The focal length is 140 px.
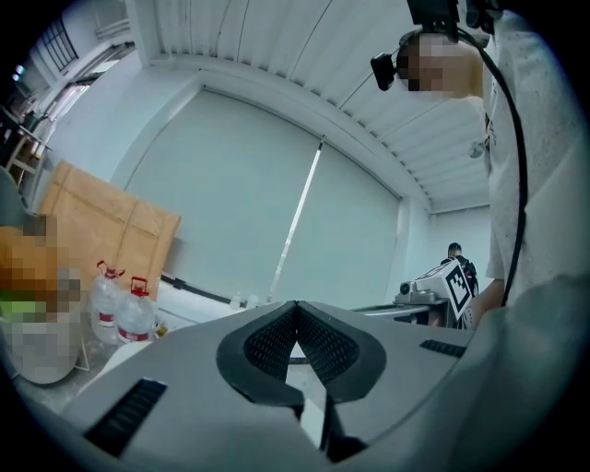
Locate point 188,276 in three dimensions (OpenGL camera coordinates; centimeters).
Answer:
(-100.1, -39.3, -110.5)

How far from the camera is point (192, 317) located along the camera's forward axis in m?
0.86

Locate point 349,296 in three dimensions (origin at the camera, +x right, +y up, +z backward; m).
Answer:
(0.763, -0.852, -1.753)

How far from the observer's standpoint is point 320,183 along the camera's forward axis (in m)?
1.70

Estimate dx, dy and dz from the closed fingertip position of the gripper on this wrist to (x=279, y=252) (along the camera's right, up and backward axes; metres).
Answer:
(-0.162, -0.131, -1.341)

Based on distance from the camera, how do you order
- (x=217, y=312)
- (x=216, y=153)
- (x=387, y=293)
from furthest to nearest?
(x=387, y=293), (x=216, y=153), (x=217, y=312)

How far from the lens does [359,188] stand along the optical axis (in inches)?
77.33

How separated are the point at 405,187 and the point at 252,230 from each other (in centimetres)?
280.3

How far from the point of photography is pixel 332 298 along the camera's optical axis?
1.65 m

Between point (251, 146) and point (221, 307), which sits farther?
point (251, 146)

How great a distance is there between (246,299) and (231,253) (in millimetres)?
478

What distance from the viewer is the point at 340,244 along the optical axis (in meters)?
1.75

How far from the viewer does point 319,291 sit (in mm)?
1586

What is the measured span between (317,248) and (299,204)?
56.0 cm

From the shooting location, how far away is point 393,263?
7.047 feet

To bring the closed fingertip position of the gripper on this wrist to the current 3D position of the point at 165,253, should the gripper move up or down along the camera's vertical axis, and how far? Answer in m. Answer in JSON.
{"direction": "down", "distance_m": 0.093}

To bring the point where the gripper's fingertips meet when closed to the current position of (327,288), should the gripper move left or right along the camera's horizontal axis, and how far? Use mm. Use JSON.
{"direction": "right", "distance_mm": 403}

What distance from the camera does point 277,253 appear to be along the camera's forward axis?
1441 mm

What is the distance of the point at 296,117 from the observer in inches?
62.67

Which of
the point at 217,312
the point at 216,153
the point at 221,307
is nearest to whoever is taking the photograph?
the point at 217,312

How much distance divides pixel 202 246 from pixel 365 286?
215.2 centimetres

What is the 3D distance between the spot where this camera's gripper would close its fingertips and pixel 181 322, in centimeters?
130.1

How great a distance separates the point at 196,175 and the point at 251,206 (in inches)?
25.93

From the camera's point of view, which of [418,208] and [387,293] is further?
[418,208]

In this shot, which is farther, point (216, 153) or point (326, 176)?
point (326, 176)

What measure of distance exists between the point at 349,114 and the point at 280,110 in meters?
0.99

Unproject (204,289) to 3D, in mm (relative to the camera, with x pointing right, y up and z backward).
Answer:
(-864, -522, -1150)
